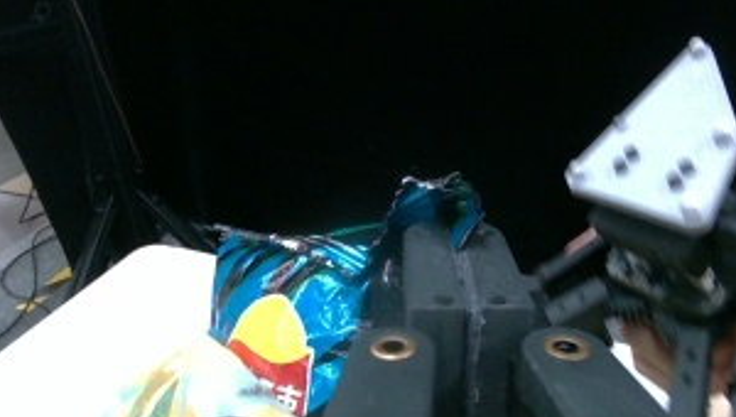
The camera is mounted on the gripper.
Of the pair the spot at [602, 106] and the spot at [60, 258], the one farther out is the spot at [60, 258].
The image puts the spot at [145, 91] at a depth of 144cm.
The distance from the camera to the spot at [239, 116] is 144cm.
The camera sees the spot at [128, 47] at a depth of 136cm.
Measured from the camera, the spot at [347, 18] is 123cm away.
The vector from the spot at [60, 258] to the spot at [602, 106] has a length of 163cm.
